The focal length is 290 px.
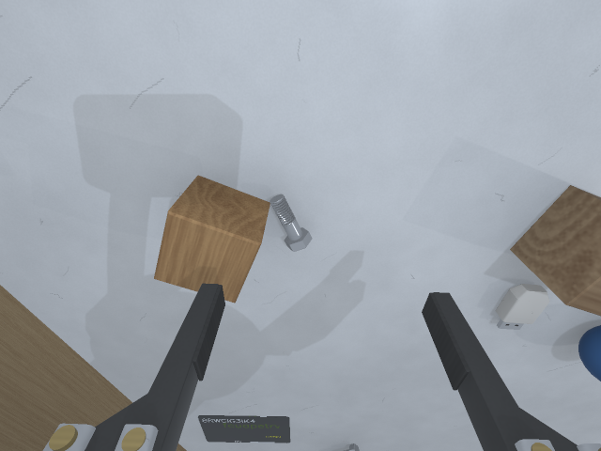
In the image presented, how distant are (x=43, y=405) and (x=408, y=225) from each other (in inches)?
112.19

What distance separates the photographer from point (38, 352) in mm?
1645

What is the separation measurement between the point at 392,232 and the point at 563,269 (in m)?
0.077

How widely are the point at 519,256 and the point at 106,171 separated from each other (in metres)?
0.218

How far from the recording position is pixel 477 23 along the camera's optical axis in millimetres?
107

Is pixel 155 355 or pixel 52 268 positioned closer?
pixel 52 268

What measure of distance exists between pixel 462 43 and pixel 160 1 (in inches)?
4.52

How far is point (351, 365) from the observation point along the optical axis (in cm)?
22.2

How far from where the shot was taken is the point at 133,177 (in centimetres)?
14.1

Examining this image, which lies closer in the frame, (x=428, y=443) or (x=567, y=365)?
(x=567, y=365)

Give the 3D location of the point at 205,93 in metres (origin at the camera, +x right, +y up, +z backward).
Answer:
(-0.040, 0.056, -0.121)

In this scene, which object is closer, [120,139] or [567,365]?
[120,139]

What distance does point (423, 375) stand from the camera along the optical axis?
0.228 m

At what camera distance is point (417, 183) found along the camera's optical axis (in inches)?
5.56

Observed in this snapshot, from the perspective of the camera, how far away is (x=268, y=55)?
0.372 feet

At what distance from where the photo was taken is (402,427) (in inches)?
10.80

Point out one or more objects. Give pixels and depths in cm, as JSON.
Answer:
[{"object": "block", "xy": [211, 238], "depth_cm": 11.4}, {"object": "plug", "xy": [521, 305], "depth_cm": 17.1}, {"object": "bolt", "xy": [290, 225], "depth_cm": 14.3}, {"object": "card", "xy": [245, 428], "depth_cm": 27.9}]

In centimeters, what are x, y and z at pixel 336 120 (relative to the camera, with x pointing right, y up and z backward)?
(1.6, 4.6, -12.6)
